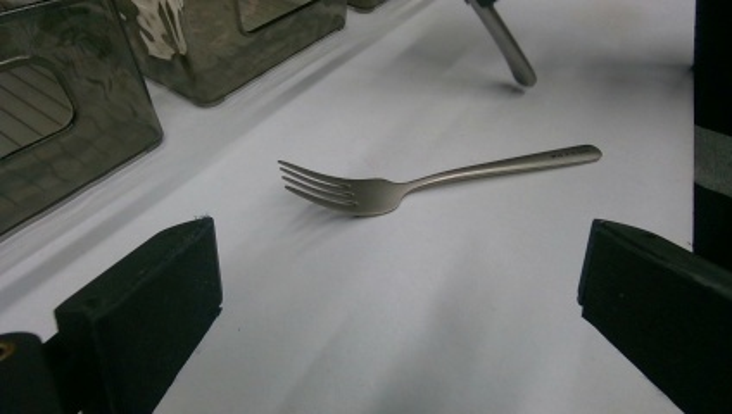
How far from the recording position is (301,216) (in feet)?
0.581

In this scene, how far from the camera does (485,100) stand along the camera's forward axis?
25.6 centimetres

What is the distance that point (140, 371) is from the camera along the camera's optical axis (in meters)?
0.063

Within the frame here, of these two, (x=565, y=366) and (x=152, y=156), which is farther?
(x=152, y=156)

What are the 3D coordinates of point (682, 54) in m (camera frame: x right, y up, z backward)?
(0.286, 0.138, -0.336)

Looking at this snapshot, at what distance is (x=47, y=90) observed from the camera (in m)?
0.142

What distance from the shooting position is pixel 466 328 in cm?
15.0

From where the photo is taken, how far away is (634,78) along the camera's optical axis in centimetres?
29.9

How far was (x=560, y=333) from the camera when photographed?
0.503 feet

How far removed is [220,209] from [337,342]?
0.273ft

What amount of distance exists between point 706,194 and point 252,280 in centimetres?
25.7

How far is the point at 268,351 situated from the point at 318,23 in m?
0.226

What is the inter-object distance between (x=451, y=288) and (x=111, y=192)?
0.162 meters

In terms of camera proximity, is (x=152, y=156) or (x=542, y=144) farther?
(x=542, y=144)

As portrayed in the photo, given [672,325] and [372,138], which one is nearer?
[672,325]

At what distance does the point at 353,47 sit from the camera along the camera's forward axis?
0.930 feet

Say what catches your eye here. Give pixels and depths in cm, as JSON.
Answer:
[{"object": "fork", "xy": [415, 183], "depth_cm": 19.6}]

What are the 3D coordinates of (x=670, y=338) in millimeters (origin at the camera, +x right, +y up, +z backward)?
(52, -22, -63)
